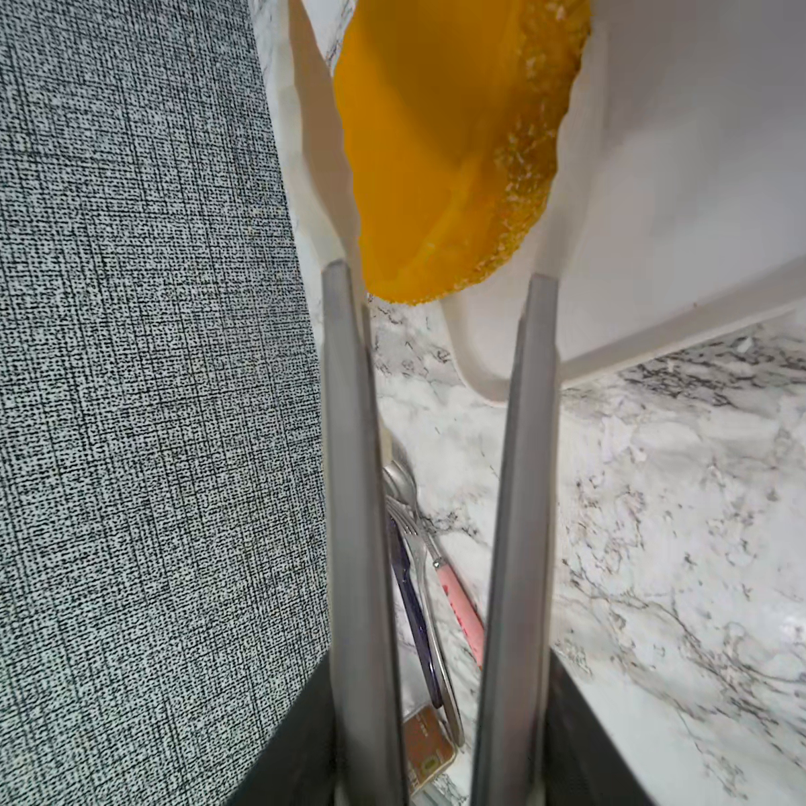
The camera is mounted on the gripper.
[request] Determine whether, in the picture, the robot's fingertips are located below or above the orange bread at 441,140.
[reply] below
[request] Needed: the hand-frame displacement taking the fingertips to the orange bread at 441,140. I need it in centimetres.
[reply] right: 0.3 cm, then up: 9.5 cm, then forward: 9.5 cm
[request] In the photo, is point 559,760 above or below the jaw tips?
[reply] below
